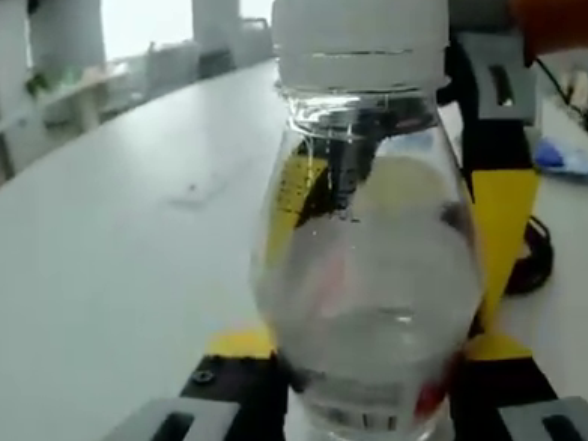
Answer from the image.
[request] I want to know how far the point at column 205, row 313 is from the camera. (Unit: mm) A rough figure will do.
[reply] 213 mm.
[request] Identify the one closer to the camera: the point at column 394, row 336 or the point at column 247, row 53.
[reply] The point at column 394, row 336.
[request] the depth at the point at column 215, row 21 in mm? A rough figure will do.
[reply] 2613 mm.
